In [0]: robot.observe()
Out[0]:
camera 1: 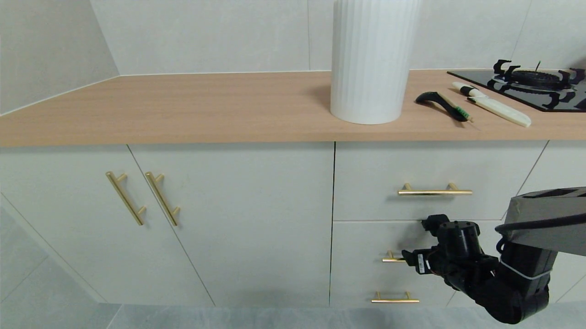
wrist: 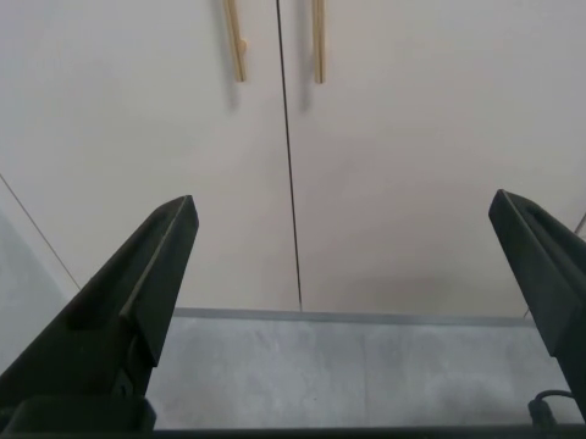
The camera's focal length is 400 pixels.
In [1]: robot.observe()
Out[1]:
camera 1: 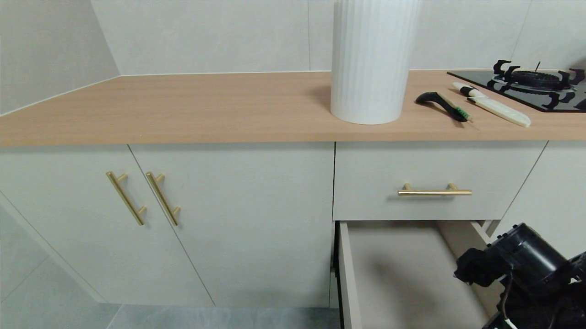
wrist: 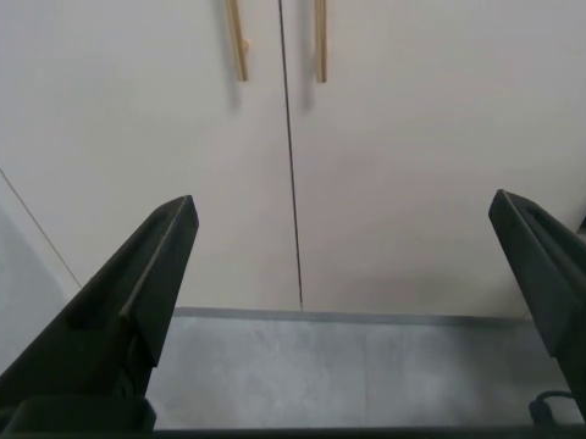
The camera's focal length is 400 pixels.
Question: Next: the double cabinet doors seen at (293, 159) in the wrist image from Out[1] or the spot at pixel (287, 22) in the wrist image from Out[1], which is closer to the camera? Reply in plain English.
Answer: Of the double cabinet doors seen at (293, 159) in the wrist image from Out[1] and the spot at pixel (287, 22) in the wrist image from Out[1], the camera is closer to the spot at pixel (287, 22) in the wrist image from Out[1].

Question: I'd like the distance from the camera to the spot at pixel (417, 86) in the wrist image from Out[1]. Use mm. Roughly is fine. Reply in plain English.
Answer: The range from the camera to the spot at pixel (417, 86) in the wrist image from Out[1] is 396mm.

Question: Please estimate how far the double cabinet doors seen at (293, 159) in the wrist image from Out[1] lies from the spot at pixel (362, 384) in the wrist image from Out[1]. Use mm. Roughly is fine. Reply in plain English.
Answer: From the double cabinet doors seen at (293, 159) in the wrist image from Out[1] to the spot at pixel (362, 384) in the wrist image from Out[1] it is 436mm.

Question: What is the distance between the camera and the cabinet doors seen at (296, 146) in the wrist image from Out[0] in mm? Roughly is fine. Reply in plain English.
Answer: The cabinet doors seen at (296, 146) in the wrist image from Out[0] is at a depth of 451mm.

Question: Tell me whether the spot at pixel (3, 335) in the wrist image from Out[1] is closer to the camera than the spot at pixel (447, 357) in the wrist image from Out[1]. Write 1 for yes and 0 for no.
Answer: 1

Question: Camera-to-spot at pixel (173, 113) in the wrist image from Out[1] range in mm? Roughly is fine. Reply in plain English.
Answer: Measured from the camera, the spot at pixel (173, 113) in the wrist image from Out[1] is 433mm away.

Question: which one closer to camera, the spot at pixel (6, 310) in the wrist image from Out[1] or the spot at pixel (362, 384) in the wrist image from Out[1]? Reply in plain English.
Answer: Between the spot at pixel (6, 310) in the wrist image from Out[1] and the spot at pixel (362, 384) in the wrist image from Out[1], the one closer to the camera is the spot at pixel (6, 310) in the wrist image from Out[1].

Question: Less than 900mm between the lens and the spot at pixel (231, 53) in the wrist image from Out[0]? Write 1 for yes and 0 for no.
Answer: 1

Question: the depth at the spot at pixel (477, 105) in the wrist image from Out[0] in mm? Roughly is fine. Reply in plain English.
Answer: The estimated depth of the spot at pixel (477, 105) in the wrist image from Out[0] from the camera is 407mm.

